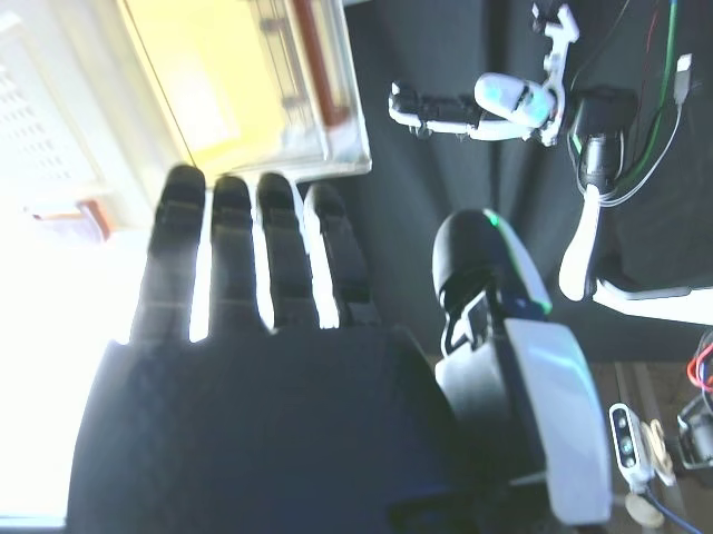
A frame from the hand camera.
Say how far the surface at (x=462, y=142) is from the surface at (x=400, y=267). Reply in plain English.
Measured point to point, the surface at (x=462, y=142) and the surface at (x=400, y=267) are 13.7 inches apart.

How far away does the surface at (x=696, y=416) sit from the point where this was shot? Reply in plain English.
The surface at (x=696, y=416) lies at roughly 12.5 inches from the camera.

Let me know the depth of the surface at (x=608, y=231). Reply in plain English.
Seen from the camera, the surface at (x=608, y=231) lies at a depth of 20.2 inches.

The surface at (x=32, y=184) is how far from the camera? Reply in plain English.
Measured from the camera, the surface at (x=32, y=184) is 7.4 inches away.

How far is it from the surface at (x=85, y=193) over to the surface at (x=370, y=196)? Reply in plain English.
From the surface at (x=85, y=193) to the surface at (x=370, y=196) it is 29.1 inches.

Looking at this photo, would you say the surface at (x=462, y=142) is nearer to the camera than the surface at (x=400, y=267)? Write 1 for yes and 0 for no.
1

